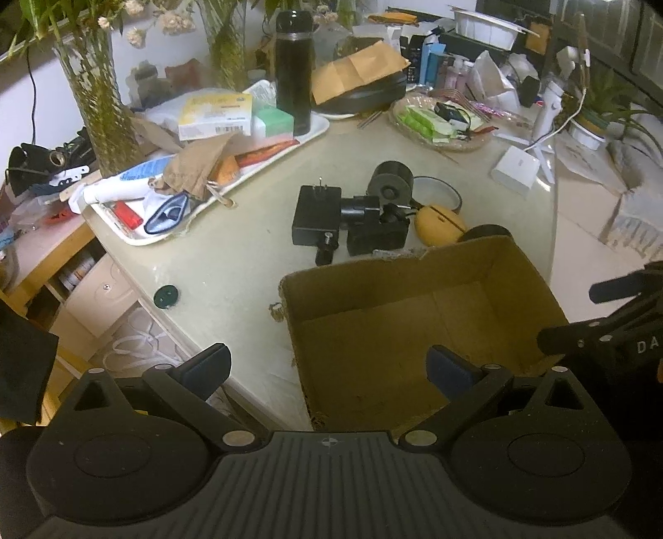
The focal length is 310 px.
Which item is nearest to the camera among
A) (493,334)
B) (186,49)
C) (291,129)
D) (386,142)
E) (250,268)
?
(493,334)

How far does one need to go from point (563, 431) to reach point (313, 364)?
9.24 inches

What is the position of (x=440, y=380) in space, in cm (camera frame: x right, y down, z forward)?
(4.7, 4.4, 11.8)

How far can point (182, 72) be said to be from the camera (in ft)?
2.19

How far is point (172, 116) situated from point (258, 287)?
0.35 meters

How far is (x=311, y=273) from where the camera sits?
0.24 meters

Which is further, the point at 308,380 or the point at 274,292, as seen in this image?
the point at 274,292

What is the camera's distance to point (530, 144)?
554 mm

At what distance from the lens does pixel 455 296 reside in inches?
12.52

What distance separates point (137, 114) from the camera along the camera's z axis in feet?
1.44

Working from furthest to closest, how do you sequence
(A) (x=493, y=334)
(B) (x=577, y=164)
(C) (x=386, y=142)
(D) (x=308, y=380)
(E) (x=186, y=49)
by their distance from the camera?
(B) (x=577, y=164), (E) (x=186, y=49), (C) (x=386, y=142), (A) (x=493, y=334), (D) (x=308, y=380)

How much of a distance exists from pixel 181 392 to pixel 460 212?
0.44m

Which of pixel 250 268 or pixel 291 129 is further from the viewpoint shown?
pixel 291 129

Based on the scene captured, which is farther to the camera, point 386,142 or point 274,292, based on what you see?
point 386,142

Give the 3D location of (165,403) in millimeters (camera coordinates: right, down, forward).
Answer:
(-45, 35, 71)

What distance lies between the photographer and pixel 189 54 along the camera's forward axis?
66.8cm

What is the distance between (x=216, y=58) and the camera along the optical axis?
441 mm

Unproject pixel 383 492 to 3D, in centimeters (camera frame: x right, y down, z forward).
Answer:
(1.0, 3.9, 4.5)

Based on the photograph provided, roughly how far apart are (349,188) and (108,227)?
379 millimetres

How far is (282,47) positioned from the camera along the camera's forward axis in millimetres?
401

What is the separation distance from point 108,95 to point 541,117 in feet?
2.72

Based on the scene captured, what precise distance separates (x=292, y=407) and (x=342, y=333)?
3.29 inches

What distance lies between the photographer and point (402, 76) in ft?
1.92
